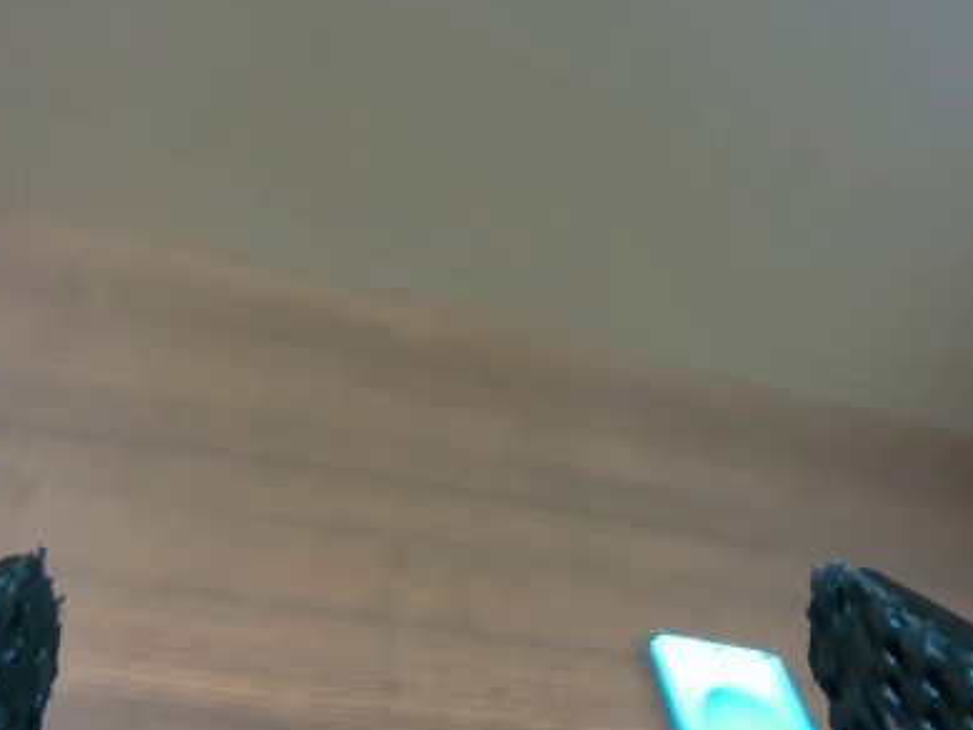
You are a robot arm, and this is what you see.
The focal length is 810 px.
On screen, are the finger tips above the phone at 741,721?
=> Yes
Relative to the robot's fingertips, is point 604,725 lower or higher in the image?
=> Lower
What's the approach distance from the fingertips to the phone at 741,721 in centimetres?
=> 17cm
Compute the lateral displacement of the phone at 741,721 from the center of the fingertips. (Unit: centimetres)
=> Right: 13cm
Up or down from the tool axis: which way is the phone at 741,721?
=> Down
